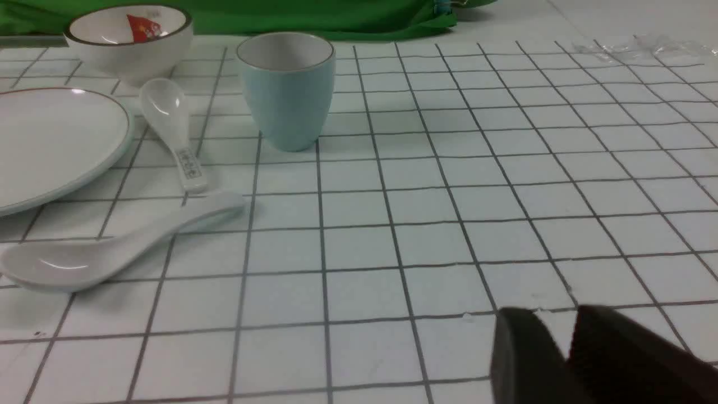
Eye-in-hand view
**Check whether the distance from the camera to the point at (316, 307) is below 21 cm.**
No.

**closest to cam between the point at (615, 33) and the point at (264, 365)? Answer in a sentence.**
That's the point at (264, 365).

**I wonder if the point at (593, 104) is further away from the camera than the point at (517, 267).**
Yes.

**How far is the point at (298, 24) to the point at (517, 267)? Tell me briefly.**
Straight line: 42.2 cm.

